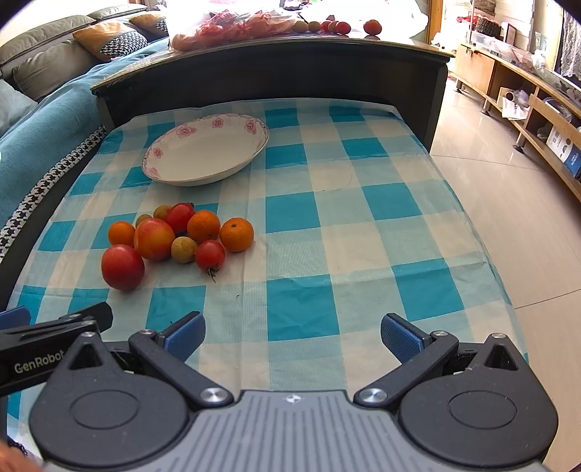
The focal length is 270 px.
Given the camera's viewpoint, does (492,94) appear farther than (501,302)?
Yes

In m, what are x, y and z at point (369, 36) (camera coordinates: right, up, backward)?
(0.139, 0.392, -0.359)

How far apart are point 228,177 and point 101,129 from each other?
0.373 m

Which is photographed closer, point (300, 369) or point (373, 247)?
point (300, 369)

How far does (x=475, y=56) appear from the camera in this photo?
1009 mm

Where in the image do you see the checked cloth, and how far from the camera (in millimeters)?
(301, 214), 288 millimeters

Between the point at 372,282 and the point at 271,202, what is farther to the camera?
the point at 271,202

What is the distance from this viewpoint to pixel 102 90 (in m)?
0.330

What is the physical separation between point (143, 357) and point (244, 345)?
0.458ft

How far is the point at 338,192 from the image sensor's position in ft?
0.999

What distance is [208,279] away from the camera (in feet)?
0.799

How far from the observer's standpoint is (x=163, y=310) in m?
0.223

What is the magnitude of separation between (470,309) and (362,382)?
0.118 meters

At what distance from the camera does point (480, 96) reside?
135.3cm

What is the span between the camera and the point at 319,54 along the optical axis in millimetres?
345

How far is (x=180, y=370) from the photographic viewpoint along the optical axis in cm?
6.4

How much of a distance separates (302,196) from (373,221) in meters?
0.086

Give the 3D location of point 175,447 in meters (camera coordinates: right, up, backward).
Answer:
(-0.022, -0.037, -0.038)
